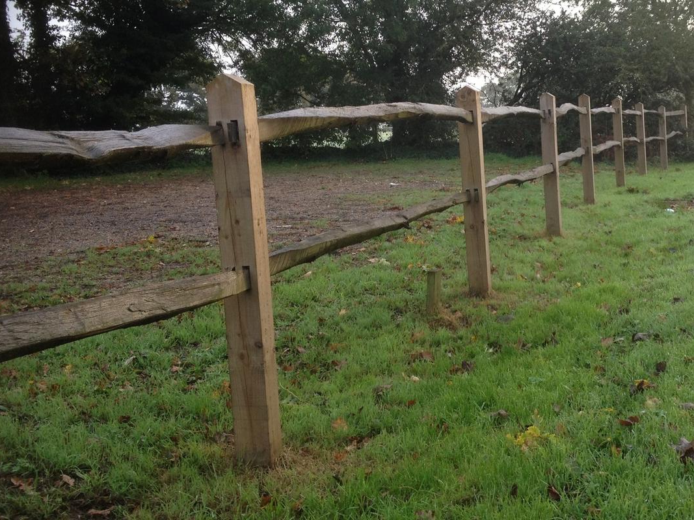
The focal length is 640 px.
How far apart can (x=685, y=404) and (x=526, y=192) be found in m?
8.52

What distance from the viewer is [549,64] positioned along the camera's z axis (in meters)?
20.6

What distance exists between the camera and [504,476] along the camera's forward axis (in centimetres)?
254

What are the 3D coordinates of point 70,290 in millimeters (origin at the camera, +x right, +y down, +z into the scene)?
(-2289, 256, 5334)

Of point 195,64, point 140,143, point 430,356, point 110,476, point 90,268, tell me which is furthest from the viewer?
point 195,64

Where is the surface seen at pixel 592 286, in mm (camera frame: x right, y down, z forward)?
(1956, 215, 5131)

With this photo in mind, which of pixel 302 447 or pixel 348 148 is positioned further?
pixel 348 148

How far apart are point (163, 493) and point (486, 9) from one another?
71.0ft

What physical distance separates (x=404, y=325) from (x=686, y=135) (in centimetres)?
1724

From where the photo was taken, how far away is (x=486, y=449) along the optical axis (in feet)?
8.97

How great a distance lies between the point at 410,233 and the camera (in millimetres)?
7622

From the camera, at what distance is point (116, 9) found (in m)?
19.7

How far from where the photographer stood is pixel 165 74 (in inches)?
823

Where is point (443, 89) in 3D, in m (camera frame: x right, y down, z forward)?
(3.33, -5.91, 22.32)

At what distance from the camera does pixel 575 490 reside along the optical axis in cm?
241

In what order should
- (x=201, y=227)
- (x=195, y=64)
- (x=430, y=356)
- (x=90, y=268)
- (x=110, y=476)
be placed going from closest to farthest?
1. (x=110, y=476)
2. (x=430, y=356)
3. (x=90, y=268)
4. (x=201, y=227)
5. (x=195, y=64)

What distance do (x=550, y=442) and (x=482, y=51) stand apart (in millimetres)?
21252

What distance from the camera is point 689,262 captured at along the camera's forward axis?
5.74 m

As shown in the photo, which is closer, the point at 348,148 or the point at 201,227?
the point at 201,227

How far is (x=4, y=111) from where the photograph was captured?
1691 cm

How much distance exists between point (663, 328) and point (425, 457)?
214cm

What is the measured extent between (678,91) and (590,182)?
12.3 m

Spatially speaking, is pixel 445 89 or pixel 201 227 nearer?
pixel 201 227
